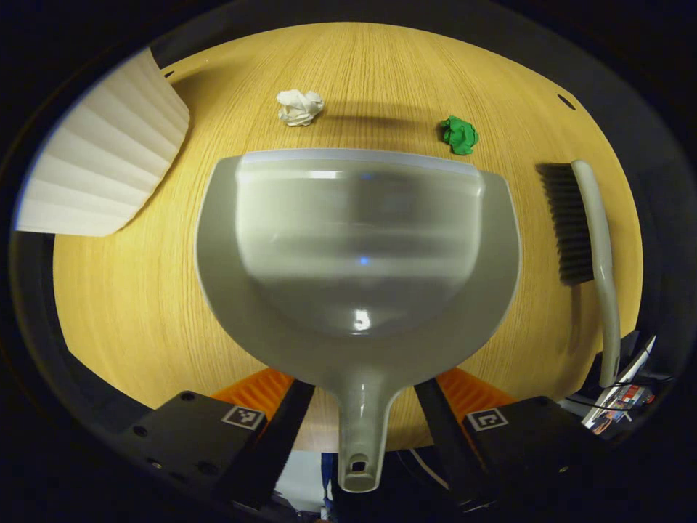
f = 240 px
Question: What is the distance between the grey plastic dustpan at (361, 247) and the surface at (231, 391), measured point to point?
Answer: 11.2cm

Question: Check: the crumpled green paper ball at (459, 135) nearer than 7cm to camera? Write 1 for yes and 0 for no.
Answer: 0

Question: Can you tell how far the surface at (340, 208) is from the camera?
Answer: 13.0cm

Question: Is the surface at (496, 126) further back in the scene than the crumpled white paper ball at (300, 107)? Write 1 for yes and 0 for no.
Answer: 1

